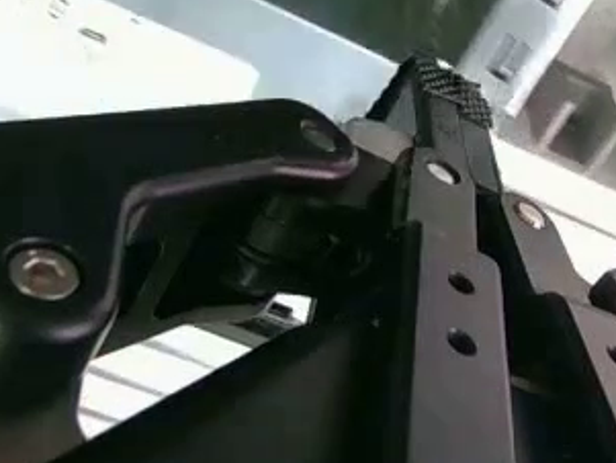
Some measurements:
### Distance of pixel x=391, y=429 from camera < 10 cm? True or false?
true

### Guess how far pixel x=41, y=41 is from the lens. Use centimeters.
21.8 cm

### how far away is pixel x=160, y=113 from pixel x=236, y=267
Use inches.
0.9 in

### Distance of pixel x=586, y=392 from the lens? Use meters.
0.087 m

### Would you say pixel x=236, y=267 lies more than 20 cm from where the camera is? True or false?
false

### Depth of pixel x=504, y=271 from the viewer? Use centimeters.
11.3 cm

